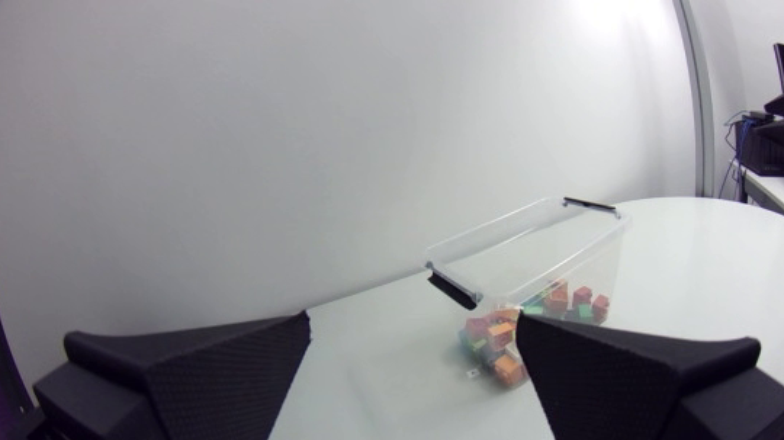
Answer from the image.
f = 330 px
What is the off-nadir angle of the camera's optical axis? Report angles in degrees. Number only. 73
